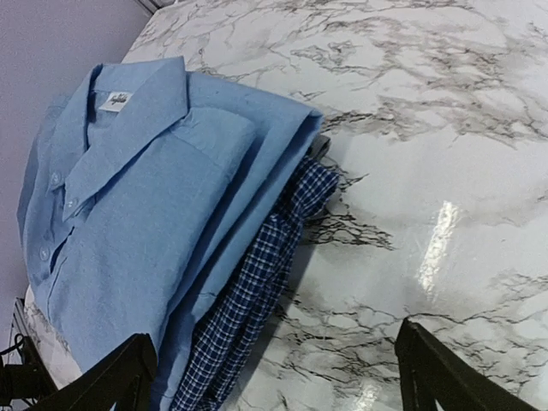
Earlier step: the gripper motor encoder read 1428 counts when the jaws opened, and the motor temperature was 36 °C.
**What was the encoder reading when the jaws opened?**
1428 counts

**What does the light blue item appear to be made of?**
Woven fabric, perhaps cotton

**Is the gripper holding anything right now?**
No, it doesn't seem to be holding anything

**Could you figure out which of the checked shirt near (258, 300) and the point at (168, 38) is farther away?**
The point at (168, 38)

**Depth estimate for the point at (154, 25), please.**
19.0 inches

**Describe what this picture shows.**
A light blue collared shirt lies folded over a dark checked piece of clothing on a shiny white marble-patterned surface, with dark gripper fingers at the bottom edge.

